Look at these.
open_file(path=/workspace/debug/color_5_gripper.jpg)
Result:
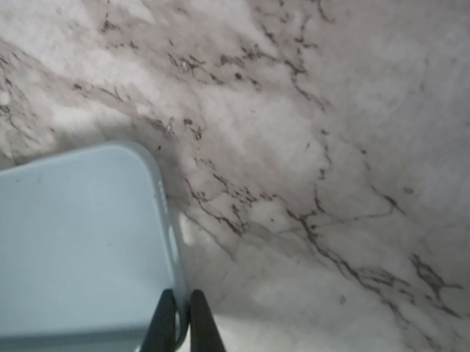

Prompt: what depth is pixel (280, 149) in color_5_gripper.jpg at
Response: Around 9.0 cm

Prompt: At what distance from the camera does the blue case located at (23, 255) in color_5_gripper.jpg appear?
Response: Around 9.4 cm

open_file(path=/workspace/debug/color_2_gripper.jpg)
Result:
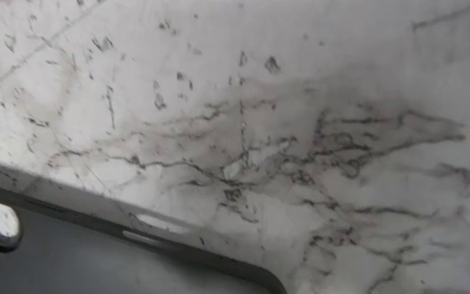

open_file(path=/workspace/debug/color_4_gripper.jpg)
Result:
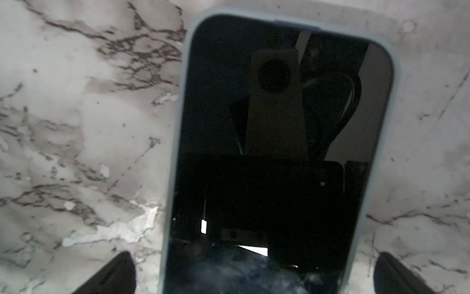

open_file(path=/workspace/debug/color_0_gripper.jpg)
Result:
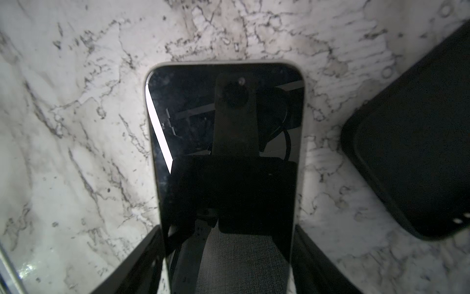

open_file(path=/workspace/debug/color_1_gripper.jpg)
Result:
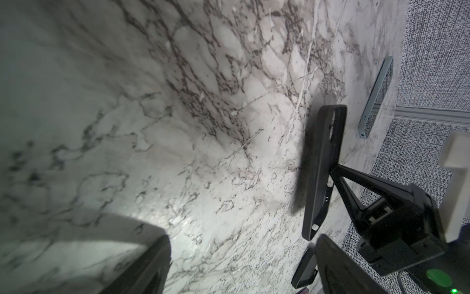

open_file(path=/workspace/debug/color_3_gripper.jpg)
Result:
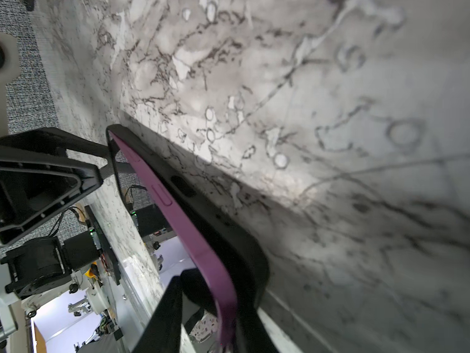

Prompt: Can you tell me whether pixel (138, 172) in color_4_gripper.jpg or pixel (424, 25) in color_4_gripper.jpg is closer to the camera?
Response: Pixel (424, 25) in color_4_gripper.jpg

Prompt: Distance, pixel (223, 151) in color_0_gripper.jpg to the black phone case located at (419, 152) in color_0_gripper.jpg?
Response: Around 9.8 cm

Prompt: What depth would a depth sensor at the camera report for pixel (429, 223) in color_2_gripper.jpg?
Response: Around 11.5 cm

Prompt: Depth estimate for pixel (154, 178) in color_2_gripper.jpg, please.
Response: Around 12.8 cm

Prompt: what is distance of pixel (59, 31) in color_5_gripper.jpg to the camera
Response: Around 7.8 cm

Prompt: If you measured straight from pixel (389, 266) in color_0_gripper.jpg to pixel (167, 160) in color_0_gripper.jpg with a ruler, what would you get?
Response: Around 14.1 cm

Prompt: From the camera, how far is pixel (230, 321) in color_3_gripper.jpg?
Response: Around 7.0 cm

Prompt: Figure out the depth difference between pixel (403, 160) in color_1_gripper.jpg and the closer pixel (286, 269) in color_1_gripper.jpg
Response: Around 40.4 cm

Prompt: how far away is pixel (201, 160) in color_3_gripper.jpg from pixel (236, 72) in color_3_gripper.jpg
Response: Around 4.0 cm

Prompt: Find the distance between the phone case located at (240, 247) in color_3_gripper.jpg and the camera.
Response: Around 8.0 cm

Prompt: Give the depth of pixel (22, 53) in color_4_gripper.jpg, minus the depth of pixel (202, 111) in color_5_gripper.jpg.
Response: 2.1 cm

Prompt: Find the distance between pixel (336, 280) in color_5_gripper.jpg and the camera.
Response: Around 10.0 cm

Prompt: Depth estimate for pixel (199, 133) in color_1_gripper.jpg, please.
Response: Around 9.3 cm

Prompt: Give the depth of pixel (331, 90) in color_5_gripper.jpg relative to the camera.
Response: Around 8.7 cm

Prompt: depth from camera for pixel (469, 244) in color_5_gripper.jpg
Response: Around 9.8 cm

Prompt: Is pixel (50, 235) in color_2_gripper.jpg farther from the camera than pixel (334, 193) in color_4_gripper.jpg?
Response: Yes

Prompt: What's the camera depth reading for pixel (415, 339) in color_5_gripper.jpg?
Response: Around 10.5 cm

